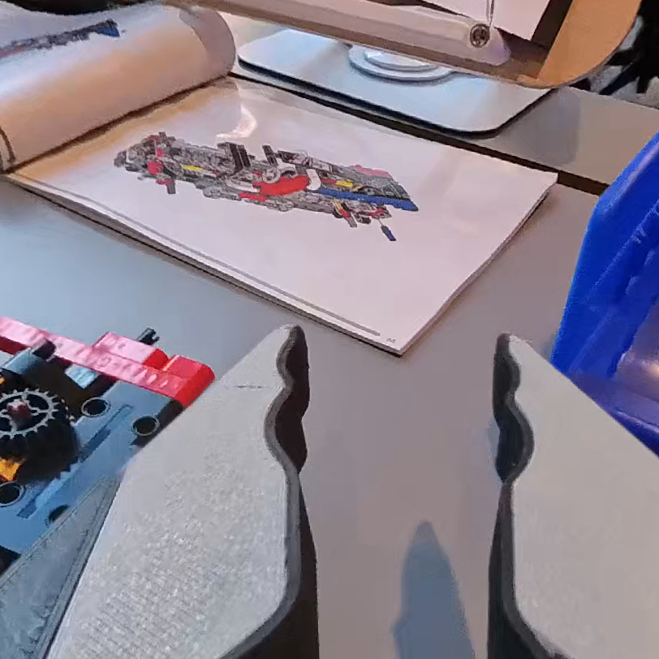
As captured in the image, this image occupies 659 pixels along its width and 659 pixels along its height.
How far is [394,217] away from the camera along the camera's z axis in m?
0.36

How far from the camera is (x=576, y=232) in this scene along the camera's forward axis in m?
0.36

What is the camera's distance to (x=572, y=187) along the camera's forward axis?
1.340ft

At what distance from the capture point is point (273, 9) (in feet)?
1.42

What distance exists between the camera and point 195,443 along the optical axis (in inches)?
3.97

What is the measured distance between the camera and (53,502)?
0.16m

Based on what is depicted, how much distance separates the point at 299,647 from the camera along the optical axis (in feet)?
0.24

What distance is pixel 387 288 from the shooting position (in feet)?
1.03
